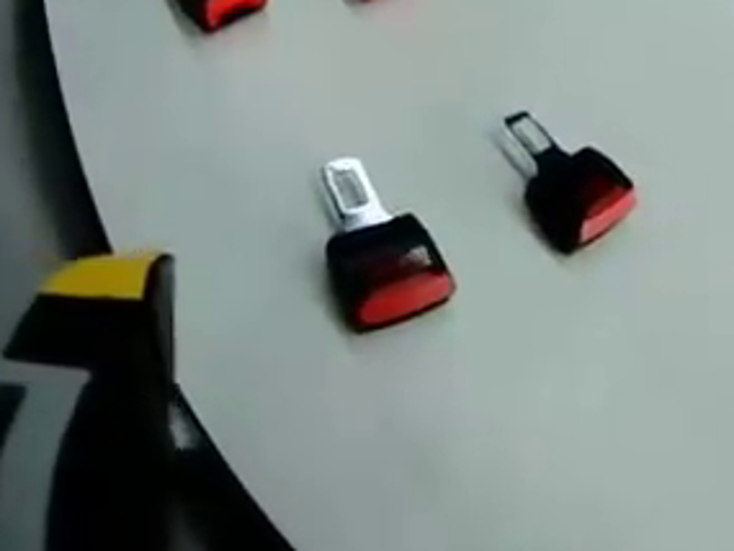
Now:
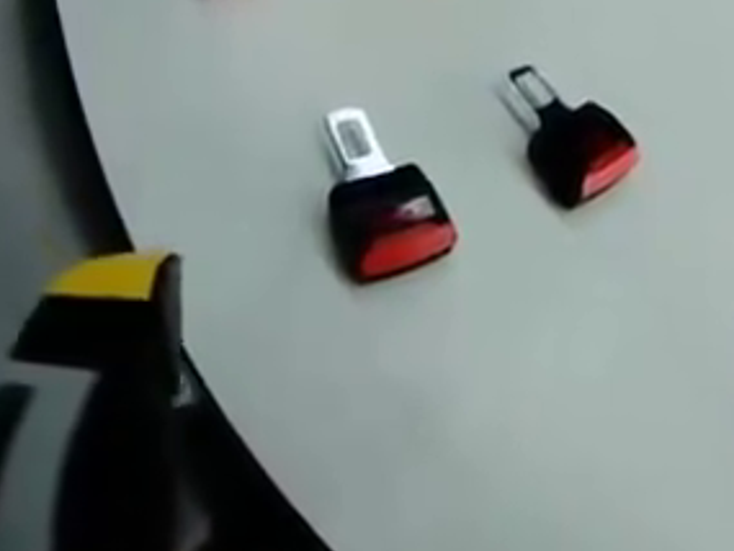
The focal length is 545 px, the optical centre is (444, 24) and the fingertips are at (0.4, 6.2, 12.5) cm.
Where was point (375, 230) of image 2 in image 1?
[373, 280]
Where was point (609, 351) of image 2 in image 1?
[609, 391]
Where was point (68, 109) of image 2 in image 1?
[64, 156]
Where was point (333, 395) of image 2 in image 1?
[333, 441]
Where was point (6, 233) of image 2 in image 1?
[2, 270]
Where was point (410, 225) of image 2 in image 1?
[408, 274]
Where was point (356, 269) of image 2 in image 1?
[354, 318]
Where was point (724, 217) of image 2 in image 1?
[724, 252]
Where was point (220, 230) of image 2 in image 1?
[217, 279]
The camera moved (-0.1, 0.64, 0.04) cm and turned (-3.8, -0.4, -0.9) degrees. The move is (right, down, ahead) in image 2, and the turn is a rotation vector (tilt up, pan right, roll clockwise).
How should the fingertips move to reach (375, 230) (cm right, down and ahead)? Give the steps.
In image 1: (373, 280)
Lens distortion: too large to triangulate
Estimated depth ≈ 22.3 cm
Right of the camera ≈ -3.0 cm
Down from the camera ≈ 9.0 cm
From the fingertips = (right, down, depth) − fingertips = (-3.0, 9.0, 22.3) − (0.4, 6.2, 12.5) = (-3.4, 2.8, 9.8) cm
Would closing now pinch that exact spot? no
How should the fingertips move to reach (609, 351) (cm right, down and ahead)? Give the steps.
In image 1: (609, 391)
Lens distortion: too large to triangulate
Estimated depth ≈ 22.4 cm
Right of the camera ≈ 8.1 cm
Down from the camera ≈ 16.1 cm
From the fingertips = (right, down, depth) − fingertips = (8.1, 16.1, 22.4) − (0.4, 6.2, 12.5) = (7.7, 9.9, 9.9) cm
Would closing now pinch that exact spot? no
